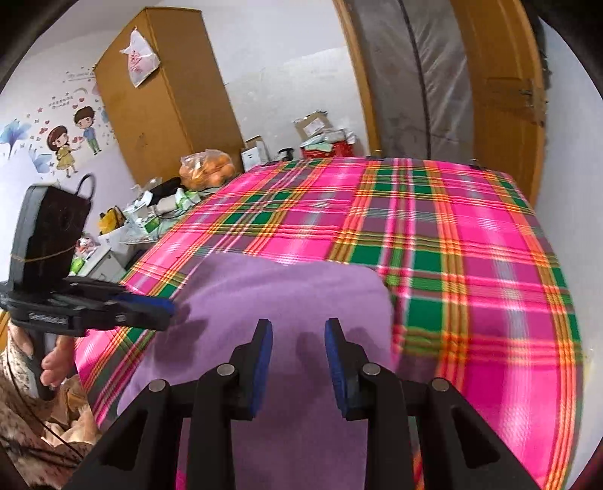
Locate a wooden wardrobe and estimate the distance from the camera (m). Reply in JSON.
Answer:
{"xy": [161, 98], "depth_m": 0.929}

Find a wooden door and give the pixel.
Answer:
[501,95]

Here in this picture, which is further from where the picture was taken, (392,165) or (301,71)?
(301,71)

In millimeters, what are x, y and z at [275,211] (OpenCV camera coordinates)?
(-42, -94, 408)

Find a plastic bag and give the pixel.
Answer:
(140, 56)

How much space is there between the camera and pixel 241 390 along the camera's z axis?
0.069m

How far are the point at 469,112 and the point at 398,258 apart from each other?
70.69 inches

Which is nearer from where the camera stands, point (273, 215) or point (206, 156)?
point (273, 215)

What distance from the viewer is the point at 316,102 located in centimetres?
125.9

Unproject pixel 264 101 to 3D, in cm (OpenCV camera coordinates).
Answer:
(-24.2, -116.4, 134.8)

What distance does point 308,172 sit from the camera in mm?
533

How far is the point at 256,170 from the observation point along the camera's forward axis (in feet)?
2.198

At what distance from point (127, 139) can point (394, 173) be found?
72.63 inches

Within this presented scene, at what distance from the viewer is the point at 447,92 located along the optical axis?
105.3 cm

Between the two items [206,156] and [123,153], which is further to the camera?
[123,153]

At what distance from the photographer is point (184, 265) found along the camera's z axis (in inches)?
14.17

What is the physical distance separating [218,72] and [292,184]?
1.539 metres

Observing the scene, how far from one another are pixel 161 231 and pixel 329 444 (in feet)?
3.297

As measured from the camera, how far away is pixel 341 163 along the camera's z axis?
1.749ft

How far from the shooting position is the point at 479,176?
0.358 meters
